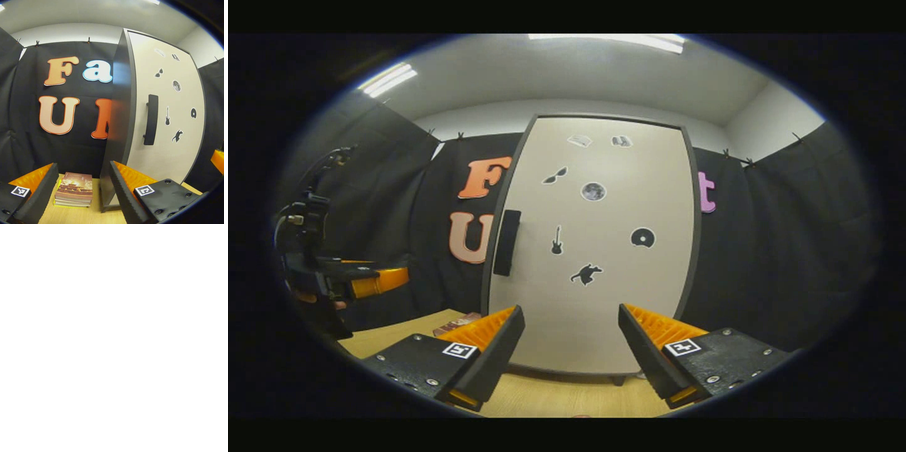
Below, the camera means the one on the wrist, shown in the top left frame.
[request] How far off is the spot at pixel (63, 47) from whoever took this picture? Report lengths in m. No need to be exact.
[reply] 0.76 meters.
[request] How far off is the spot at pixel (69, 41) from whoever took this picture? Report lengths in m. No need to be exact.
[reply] 0.78 meters.
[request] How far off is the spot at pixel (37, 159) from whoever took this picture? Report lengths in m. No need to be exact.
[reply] 0.67 meters.
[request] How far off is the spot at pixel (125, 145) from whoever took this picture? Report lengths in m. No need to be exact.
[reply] 0.30 meters.
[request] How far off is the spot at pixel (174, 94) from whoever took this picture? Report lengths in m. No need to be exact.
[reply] 0.32 meters.
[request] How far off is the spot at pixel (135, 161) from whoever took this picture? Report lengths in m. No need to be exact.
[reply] 0.29 meters.
